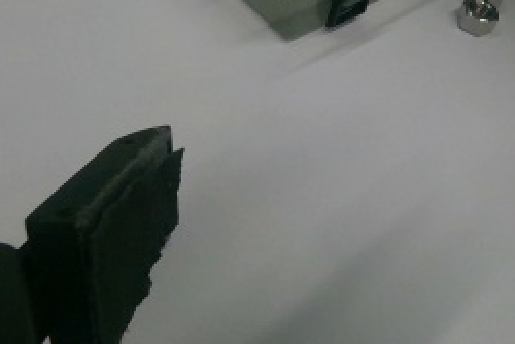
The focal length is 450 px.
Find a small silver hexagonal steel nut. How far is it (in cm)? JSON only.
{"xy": [478, 15], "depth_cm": 26.7}
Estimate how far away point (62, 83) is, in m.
0.206
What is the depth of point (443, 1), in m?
0.289
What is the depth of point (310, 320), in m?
0.160
